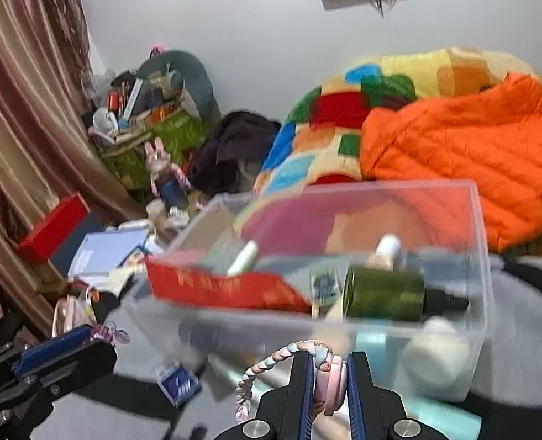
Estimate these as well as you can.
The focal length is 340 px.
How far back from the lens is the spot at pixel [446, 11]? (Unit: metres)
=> 1.238 metres
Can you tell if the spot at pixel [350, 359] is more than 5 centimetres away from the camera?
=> yep
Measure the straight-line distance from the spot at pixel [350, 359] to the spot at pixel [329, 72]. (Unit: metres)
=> 1.774 metres
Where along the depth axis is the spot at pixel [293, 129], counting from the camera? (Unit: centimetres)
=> 87.6 centimetres
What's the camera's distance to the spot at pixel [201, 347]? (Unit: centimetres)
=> 24.4 centimetres
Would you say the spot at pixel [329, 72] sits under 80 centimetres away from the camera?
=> nope
